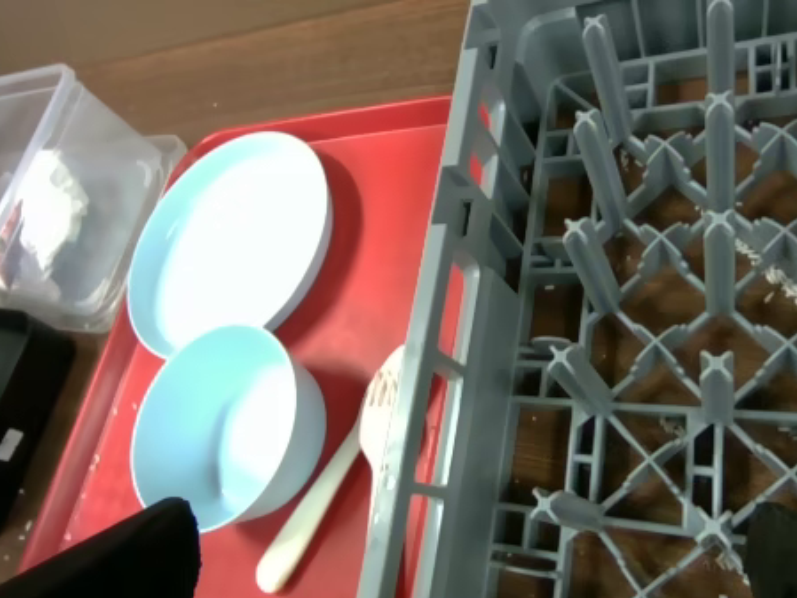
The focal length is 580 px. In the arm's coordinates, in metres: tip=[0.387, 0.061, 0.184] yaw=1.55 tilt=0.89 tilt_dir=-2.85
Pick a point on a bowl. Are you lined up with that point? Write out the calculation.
Bowl: at (226, 442)
Going straight down, the gripper lands at: (618, 550)
Error right in the picture: about -0.236 m
Error up in the picture: about 0.062 m
Picture right, in the arm's axes = (cos(yaw), sin(yaw)) = (cos(1.55), sin(1.55)) = (0.021, 1.000)
Picture up, in the arm's axes = (-sin(yaw), cos(yaw)) = (-1.000, 0.021)
Move = error right * picture right + error up * picture up = -0.236 * (0.021, 1.000) + 0.062 * (-1.000, 0.021) = (-0.067, -0.235) m
Target = tip + move = (0.387, 0.061) + (-0.067, -0.235) = (0.320, -0.174) m
Distance to move = sqrt((-0.067)^2 + (-0.235)^2) = 0.244 m
Lined up (within 0.02 m)? 0.244 >= 0.02, so no
